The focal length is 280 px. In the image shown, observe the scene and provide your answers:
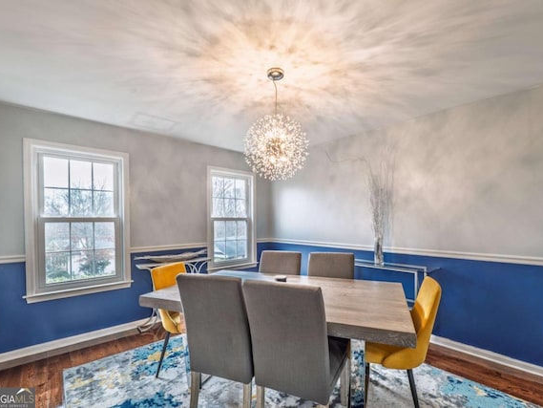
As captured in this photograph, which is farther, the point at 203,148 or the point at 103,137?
the point at 203,148

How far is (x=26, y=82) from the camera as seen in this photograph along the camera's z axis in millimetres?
2253

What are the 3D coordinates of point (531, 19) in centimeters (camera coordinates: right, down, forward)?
(142, -101, 149)

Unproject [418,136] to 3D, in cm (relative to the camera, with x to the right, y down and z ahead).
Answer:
(163, -75, 304)

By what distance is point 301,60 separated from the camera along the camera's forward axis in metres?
1.93

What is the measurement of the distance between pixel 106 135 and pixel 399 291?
338 centimetres

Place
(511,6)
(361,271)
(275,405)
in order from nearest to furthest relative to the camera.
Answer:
1. (511,6)
2. (275,405)
3. (361,271)

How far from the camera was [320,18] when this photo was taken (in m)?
1.52

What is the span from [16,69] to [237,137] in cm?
216

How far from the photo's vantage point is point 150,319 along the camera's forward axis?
3455 mm

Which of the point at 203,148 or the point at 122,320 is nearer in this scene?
the point at 122,320

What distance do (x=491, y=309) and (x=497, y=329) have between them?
0.56 feet

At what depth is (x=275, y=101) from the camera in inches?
104

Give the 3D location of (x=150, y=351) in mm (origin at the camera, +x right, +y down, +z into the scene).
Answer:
(-1200, 1460, 2814)

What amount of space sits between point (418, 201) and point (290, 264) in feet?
5.17

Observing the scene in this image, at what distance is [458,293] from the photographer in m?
2.71

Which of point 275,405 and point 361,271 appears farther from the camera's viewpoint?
point 361,271

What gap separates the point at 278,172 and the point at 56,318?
8.71 ft

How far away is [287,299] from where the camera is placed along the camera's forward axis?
56.6 inches

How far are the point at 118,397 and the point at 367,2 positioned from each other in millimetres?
3010

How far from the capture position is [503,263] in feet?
8.05

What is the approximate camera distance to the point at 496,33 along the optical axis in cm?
161

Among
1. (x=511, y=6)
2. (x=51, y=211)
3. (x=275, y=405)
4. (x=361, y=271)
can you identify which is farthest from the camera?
(x=361, y=271)
